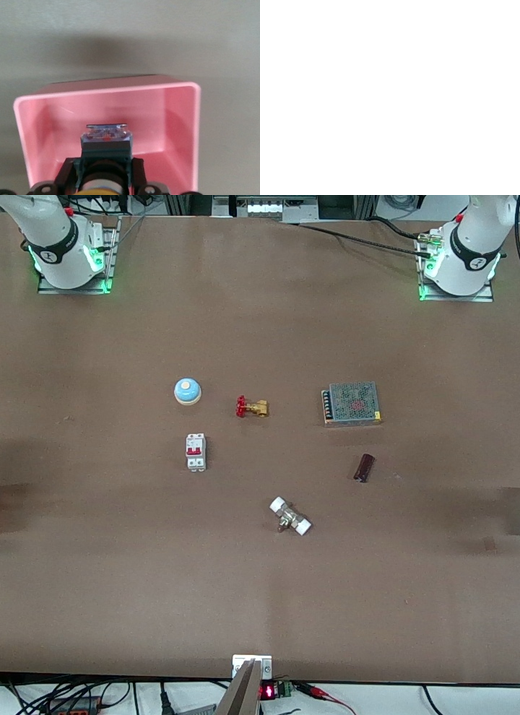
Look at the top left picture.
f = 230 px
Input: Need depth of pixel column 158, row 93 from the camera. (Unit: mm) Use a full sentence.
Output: Looking through the camera, pixel column 158, row 93 is about 252 mm away.
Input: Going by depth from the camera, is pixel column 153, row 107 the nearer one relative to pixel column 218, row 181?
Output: Yep
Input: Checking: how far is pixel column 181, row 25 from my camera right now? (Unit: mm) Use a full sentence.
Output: Along the camera's viewing axis, pixel column 181, row 25 is 240 mm out.
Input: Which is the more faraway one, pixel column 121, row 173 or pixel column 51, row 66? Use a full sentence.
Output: Of pixel column 121, row 173 and pixel column 51, row 66, the one farther from the camera is pixel column 51, row 66.
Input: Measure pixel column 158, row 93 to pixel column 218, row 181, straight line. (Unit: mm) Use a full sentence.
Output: The direct distance between pixel column 158, row 93 and pixel column 218, row 181 works out to 150 mm.
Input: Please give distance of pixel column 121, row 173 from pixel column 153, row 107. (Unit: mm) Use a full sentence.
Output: Measured point to point, pixel column 121, row 173 and pixel column 153, row 107 are 125 mm apart.
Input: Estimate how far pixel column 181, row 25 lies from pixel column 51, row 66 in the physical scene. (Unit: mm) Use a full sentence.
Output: Between pixel column 51, row 66 and pixel column 181, row 25, the distance is 142 mm.
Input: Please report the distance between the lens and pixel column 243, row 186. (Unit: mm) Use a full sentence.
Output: The depth of pixel column 243, row 186 is 313 mm.
